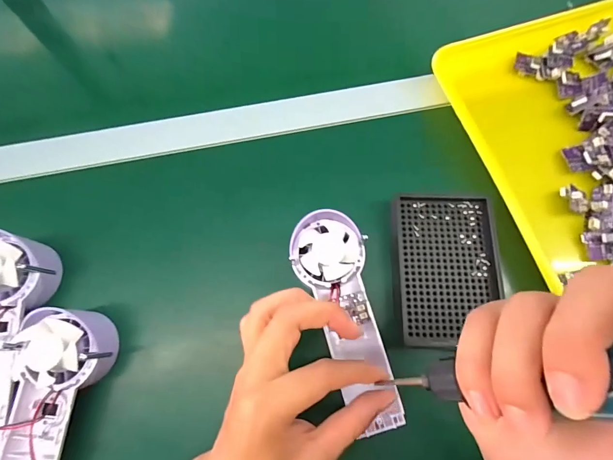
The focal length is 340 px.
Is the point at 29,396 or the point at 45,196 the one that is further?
the point at 45,196

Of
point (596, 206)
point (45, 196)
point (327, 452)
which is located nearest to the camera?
point (327, 452)

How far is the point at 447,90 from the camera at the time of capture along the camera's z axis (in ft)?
1.131

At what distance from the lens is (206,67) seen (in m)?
0.975

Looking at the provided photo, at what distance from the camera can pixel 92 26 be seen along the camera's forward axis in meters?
0.753

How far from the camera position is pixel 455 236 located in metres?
0.319

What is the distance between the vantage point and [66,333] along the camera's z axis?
25.4 centimetres

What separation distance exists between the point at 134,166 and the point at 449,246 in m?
0.353

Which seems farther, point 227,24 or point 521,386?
point 227,24

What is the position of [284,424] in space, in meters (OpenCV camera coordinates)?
(-0.012, 0.110, 0.193)

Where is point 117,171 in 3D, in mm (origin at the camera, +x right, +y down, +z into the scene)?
(-219, -68, 398)

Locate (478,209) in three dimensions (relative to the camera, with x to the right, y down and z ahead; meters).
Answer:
(0.163, -0.019, 0.325)

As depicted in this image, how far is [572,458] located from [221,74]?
42.75 inches

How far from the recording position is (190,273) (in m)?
0.434

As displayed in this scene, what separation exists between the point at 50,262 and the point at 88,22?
695 millimetres

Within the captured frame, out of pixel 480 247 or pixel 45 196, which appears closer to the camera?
pixel 480 247

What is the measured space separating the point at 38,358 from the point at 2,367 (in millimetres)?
68

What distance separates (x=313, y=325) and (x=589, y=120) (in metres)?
0.360

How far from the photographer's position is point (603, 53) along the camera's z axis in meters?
0.370

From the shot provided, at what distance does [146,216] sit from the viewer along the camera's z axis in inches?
16.24

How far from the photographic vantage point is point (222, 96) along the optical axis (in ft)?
3.409

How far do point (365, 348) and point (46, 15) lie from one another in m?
0.845

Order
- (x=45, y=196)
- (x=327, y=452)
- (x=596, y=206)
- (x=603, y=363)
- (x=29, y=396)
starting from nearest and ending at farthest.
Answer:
(x=603, y=363), (x=327, y=452), (x=29, y=396), (x=596, y=206), (x=45, y=196)
